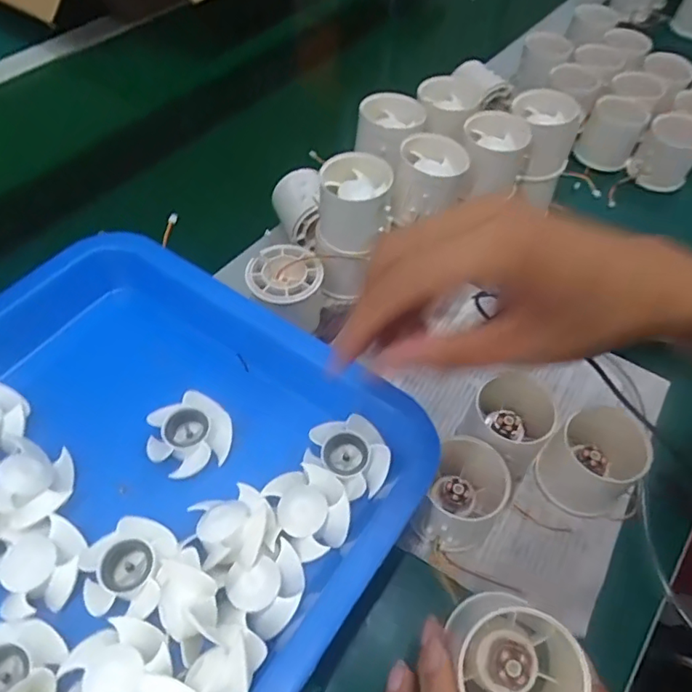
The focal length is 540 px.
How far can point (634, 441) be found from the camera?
351mm

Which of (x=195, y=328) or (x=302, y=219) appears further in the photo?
(x=302, y=219)

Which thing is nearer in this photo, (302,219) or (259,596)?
(259,596)

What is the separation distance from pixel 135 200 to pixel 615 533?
79.2 cm

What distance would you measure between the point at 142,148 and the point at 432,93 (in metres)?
0.533

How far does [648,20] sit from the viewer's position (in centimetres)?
76.1

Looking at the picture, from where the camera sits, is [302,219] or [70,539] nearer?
[70,539]

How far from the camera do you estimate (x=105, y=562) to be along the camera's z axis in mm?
247

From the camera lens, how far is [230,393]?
1.081 feet

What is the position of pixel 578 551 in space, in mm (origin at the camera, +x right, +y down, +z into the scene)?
(145, 128, 339)

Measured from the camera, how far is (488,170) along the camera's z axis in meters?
0.420

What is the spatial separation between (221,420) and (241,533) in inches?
2.62

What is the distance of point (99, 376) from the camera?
13.65 inches

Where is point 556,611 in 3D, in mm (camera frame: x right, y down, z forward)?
(123, 156, 319)

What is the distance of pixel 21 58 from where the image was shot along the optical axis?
0.697m

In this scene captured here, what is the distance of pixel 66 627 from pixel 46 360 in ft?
0.545

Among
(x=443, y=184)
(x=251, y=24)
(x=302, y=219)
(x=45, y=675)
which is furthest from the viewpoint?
(x=251, y=24)

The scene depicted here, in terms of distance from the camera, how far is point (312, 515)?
25.8 centimetres

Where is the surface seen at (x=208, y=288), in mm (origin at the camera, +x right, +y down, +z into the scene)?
(-83, -35, 330)

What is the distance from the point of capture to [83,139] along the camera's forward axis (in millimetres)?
771

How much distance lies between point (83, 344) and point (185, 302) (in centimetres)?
7.5

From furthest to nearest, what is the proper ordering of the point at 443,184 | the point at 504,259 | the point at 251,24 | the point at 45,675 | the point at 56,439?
the point at 251,24 > the point at 443,184 > the point at 56,439 > the point at 45,675 > the point at 504,259

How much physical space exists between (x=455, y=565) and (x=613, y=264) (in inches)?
8.30
